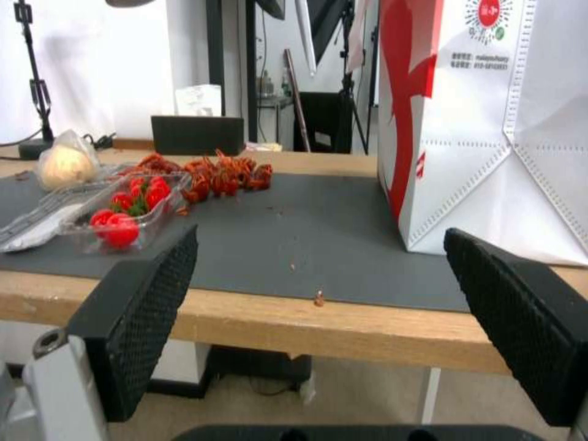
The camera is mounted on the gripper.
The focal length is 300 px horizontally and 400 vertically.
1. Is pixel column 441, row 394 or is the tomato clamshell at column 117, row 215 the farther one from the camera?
pixel column 441, row 394
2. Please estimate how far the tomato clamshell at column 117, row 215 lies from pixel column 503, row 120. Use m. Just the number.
0.427
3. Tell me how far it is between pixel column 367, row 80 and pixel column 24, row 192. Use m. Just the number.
2.517
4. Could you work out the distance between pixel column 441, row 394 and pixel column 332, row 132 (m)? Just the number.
1.961
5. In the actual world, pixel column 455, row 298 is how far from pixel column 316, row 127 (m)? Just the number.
2.672
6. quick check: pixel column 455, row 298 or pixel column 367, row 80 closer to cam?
pixel column 455, row 298
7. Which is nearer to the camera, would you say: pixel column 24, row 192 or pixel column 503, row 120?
pixel column 503, row 120
